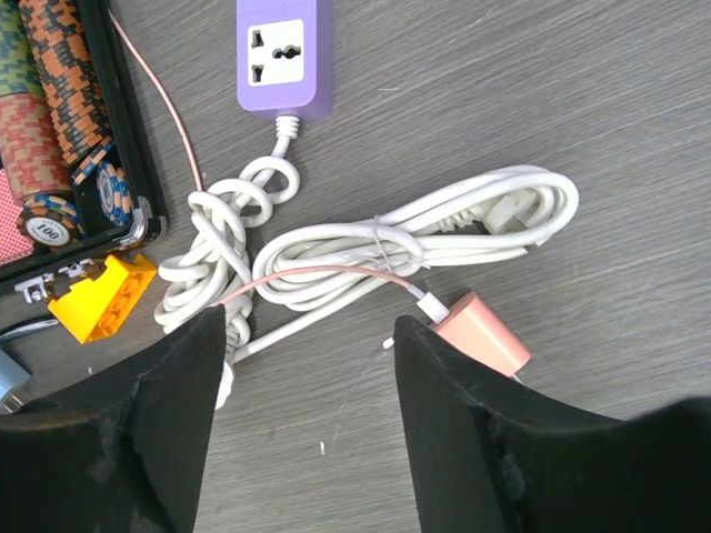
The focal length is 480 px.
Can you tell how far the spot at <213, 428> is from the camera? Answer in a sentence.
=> The z-distance from the camera to the spot at <213, 428> is 324 millimeters.
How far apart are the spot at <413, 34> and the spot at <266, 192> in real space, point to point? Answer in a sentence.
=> The vector from the spot at <413, 34> to the spot at <266, 192> has a length of 128 millimeters.
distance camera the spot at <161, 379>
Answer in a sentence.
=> The spot at <161, 379> lies at roughly 88 millimeters from the camera.
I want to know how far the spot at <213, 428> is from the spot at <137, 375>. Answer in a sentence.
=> The 3D distance between the spot at <213, 428> and the spot at <137, 375> comes to 259 millimeters.
